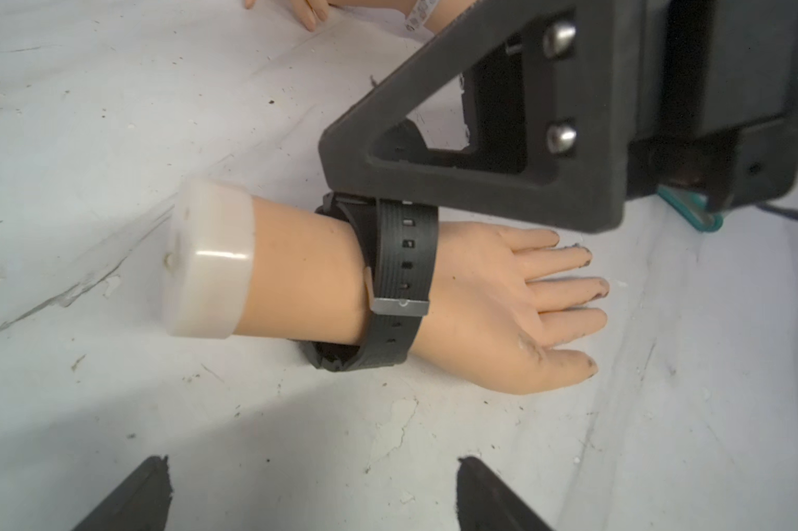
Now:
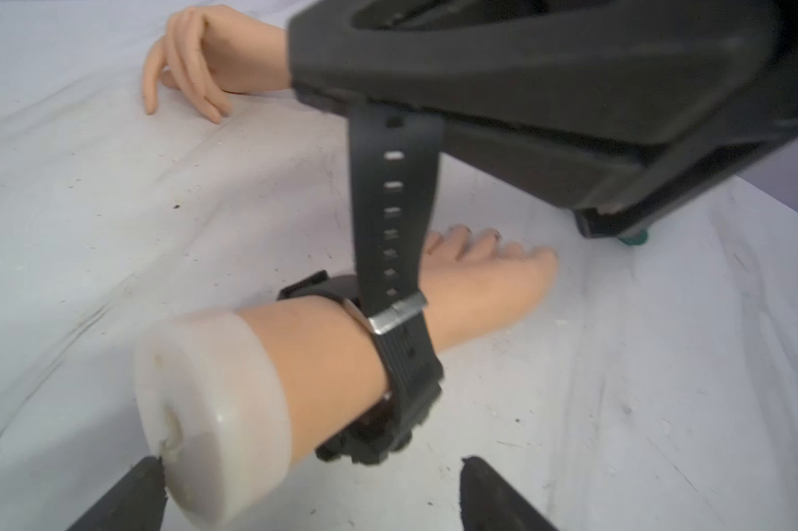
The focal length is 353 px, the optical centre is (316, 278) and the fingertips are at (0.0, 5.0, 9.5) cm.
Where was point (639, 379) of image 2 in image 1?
[688, 348]
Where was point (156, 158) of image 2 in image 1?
[252, 52]
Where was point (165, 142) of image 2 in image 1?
[261, 38]
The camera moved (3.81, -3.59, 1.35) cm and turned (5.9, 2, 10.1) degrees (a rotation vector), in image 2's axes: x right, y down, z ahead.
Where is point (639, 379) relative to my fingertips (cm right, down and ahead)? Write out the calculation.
In image 1: (688, 348)
Lens distortion: small
Corrected for the turn = (688, 348) rotated by (-5.9, -2, -10.1) degrees = (678, 318)
Disparity in y = 318 − 379 = -61 px
Pixels from centre = 318 − 278 = 40 px
Depth = (focal length × move down − pixels from centre × move ahead) / disparity = (353 × (-3.59) − 40 × 1.35) / (-61) = (-1267.27 − 54) / (-61) = -1321.27 / (-61) = 21.7 cm
Right of the camera ≈ 20.0 cm
Down from the camera ≈ 5.8 cm
Offset = (right, down, depth) − fingertips = (20.0, 5.8, 21.7) − (0.0, 5.0, 9.5) = (20.0, 0.8, 12.2) cm
Between the fingers? no
